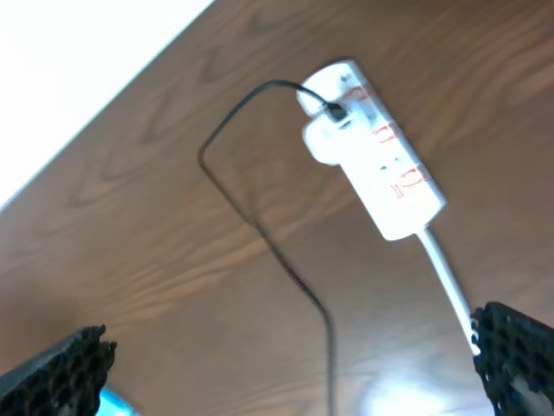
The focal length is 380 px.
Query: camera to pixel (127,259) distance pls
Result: Depth: 579 millimetres.
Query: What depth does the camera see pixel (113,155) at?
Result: I'd estimate 601 millimetres.
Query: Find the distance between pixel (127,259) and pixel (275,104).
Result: About 328 millimetres.
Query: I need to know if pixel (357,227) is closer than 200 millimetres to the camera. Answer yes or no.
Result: No
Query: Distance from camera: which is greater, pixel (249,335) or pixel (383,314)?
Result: Pixel (249,335), by depth.
